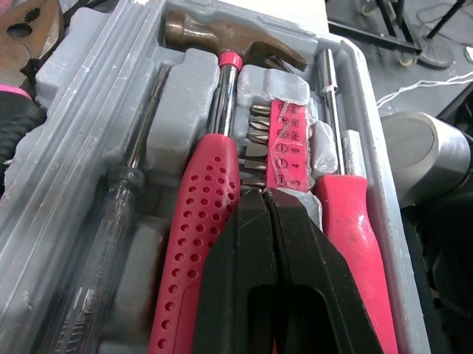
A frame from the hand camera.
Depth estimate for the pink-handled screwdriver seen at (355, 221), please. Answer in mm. Looks like 104 millimetres.
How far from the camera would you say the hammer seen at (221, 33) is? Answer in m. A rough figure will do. It's 0.15 metres away.
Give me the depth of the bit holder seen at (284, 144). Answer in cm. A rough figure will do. It's roughly 12 centimetres from the lens.
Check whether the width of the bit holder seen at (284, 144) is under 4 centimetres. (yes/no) Yes.
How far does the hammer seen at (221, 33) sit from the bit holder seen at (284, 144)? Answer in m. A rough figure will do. About 0.07 metres.
